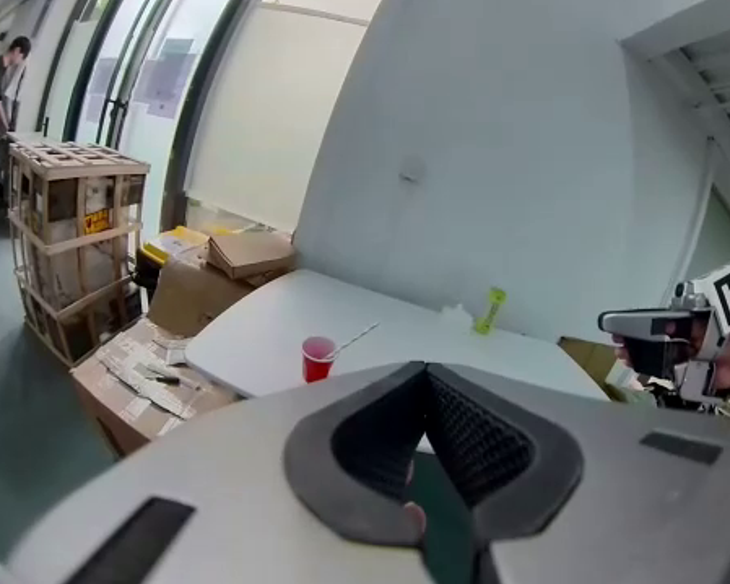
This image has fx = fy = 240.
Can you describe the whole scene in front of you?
A white table stands against a pale wall, with a few small items on it, including a bright yellow-green one near the back. Cardboard boxes and a slatted wooden crate are on the left, near glass doors, and a person is at the far left edge. The dark jaws of a gripper are in the foreground, and another gripper-like device is on the right.

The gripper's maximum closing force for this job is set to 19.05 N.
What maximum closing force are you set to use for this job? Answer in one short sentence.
The maximum closing force is set to 19.05 N.

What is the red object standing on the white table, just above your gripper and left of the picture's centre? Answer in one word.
Cup

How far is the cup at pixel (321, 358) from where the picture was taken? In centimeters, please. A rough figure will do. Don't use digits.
Forty-seven centimetres

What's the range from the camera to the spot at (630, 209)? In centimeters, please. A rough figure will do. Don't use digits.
Seventy-six centimetres

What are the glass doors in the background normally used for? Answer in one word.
Entry

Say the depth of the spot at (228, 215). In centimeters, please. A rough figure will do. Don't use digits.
One hundred thirty-seven centimetres

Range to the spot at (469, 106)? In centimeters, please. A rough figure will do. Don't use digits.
Seventy-two centimetres

